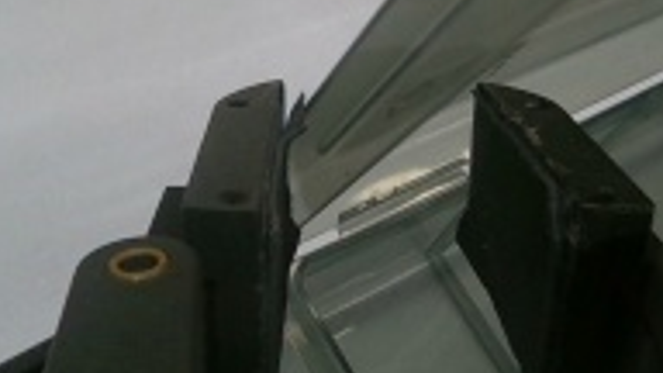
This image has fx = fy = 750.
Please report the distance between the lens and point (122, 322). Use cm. 6.5 centimetres
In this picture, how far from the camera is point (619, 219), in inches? 3.0 inches
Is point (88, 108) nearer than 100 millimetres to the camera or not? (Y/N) N
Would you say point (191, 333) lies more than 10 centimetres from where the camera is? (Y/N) N
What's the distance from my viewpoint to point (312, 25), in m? 0.213 metres
